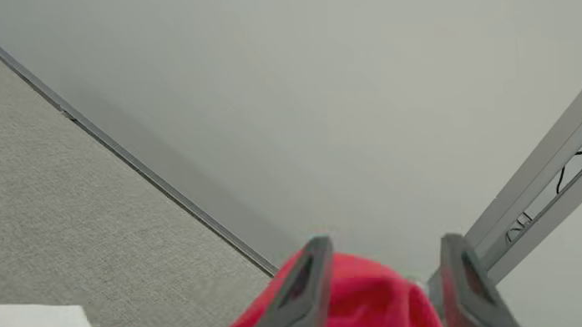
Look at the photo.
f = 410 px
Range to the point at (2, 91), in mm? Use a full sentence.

The point at (2, 91) appears at a camera distance of 343 millimetres.

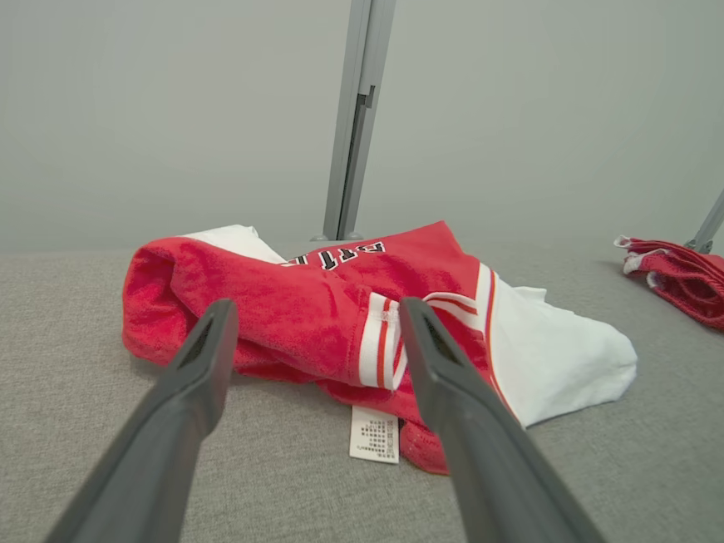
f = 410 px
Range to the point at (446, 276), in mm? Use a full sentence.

The point at (446, 276) appears at a camera distance of 288 millimetres.

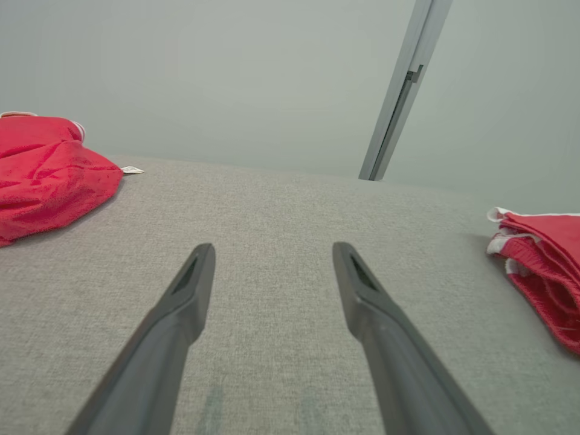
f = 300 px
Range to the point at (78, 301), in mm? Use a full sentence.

The point at (78, 301) appears at a camera distance of 178 millimetres.

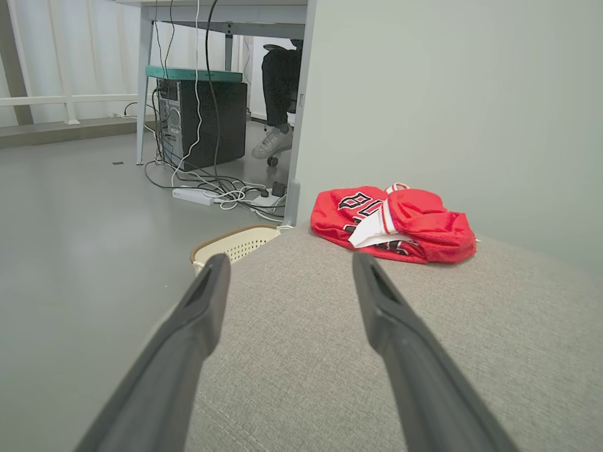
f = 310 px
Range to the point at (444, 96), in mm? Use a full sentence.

The point at (444, 96) appears at a camera distance of 744 millimetres.

